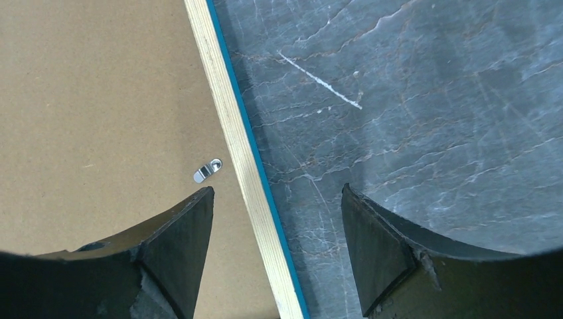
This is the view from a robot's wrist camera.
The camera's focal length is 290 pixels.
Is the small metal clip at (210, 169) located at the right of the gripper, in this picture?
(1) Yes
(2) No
2
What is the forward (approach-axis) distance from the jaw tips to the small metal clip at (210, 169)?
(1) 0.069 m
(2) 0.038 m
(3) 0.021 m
2
